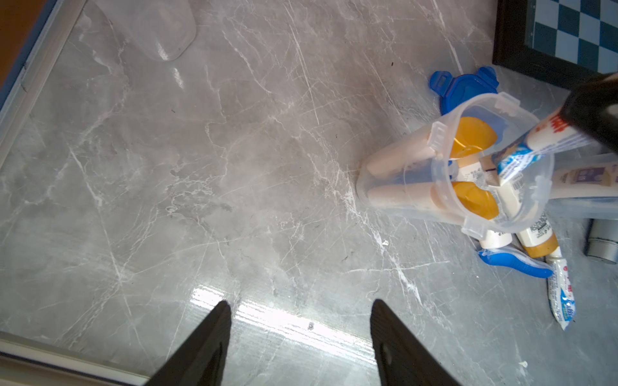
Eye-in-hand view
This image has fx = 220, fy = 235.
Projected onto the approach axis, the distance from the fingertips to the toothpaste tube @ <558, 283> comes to 14 cm.
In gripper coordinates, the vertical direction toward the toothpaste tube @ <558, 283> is down.
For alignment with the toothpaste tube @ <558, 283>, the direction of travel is right.
